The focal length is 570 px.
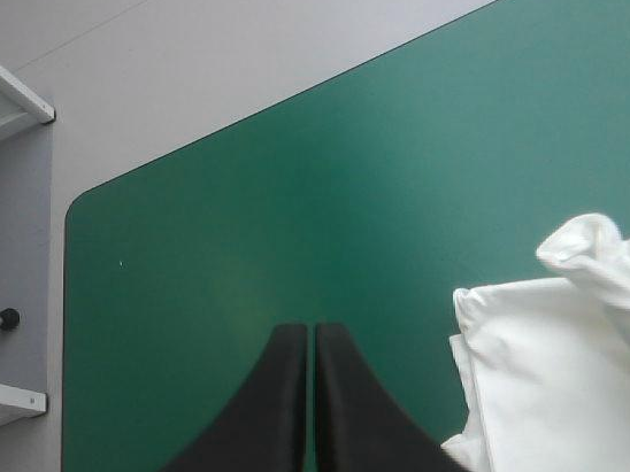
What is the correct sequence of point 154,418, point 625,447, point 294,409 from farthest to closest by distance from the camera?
point 154,418 > point 625,447 > point 294,409

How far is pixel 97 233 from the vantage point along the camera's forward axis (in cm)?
65.6

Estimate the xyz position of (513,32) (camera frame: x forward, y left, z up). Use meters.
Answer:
(0.548, -0.191, 0.197)

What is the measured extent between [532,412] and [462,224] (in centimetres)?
15.7

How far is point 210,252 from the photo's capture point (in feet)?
1.900

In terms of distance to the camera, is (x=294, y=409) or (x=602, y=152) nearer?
(x=294, y=409)

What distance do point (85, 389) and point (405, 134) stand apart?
0.401 metres

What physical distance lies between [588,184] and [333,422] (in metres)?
0.436

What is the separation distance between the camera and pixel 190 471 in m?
0.069

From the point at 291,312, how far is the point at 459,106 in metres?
0.250

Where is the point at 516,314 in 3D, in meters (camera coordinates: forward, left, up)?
(0.433, -0.151, -0.059)

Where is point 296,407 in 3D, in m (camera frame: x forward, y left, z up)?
(0.089, 0.003, -0.026)

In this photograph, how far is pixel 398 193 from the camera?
521 mm

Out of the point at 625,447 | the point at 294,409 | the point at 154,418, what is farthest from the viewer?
the point at 154,418

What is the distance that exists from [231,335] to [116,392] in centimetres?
12.9

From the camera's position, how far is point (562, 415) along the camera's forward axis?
1.293ft

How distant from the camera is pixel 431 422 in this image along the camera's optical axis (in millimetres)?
427

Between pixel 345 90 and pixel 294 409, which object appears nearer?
pixel 294 409

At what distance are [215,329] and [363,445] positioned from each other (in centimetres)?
47.8

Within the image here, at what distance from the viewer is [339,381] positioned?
0.092 m

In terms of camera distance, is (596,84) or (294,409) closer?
(294,409)

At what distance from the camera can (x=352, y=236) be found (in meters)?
0.522

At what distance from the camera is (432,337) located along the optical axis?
0.454 meters
